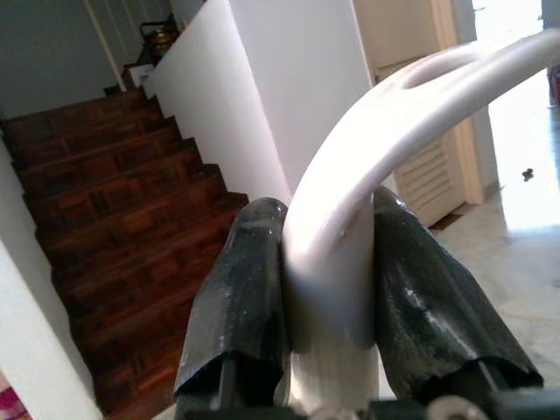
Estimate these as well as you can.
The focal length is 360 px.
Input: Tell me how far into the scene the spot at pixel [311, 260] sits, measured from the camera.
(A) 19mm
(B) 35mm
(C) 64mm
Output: C
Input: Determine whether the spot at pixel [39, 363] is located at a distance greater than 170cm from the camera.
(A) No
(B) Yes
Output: A
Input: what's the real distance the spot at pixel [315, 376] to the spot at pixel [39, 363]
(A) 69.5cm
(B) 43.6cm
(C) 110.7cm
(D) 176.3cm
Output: C
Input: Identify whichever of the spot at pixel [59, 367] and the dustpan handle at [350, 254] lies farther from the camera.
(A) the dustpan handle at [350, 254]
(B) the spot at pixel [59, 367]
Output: B
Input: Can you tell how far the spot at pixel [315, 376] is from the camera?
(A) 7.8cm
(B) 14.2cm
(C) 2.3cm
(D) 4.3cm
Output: A
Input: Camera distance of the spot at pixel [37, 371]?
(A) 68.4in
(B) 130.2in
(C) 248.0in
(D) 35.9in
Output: D
